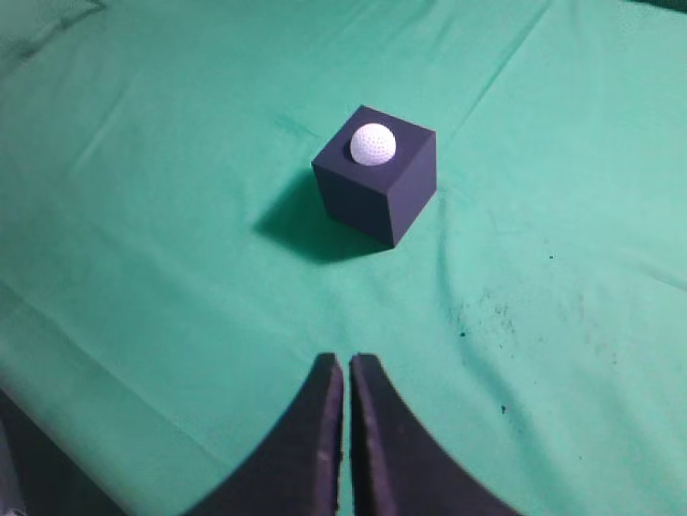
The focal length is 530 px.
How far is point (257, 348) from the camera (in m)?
0.465
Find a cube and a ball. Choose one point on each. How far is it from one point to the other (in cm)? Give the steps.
Cube: pixel (378, 194), depth ≈ 43.9 cm
Ball: pixel (375, 145), depth ≈ 44.9 cm
Offset across the image ≈ 4.2 cm
Depth offset = 44.9 - 43.9 = 1.0 cm
Distance = √(offset across the image² + depth offset²) = √(4.2² + 1.0²) = 4.3 cm
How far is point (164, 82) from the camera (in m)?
0.723
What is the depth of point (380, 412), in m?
0.089
